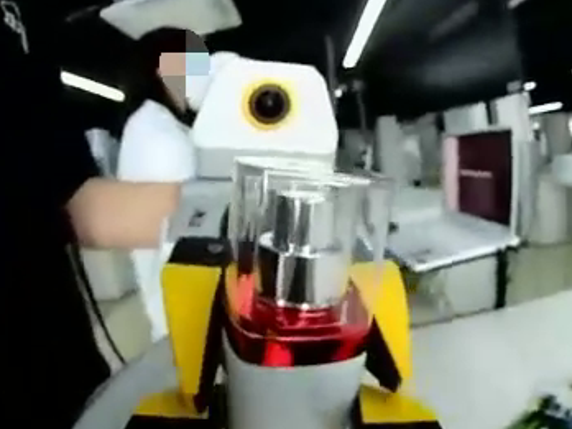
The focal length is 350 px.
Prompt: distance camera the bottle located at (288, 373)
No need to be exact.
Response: 3 in.

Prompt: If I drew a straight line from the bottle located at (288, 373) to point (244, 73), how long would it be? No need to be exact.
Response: 6 in.

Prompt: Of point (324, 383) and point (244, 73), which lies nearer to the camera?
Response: Point (324, 383).

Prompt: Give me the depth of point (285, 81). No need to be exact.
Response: 7 in.

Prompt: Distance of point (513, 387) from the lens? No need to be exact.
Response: 14 in.

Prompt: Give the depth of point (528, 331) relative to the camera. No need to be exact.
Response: 20 in.

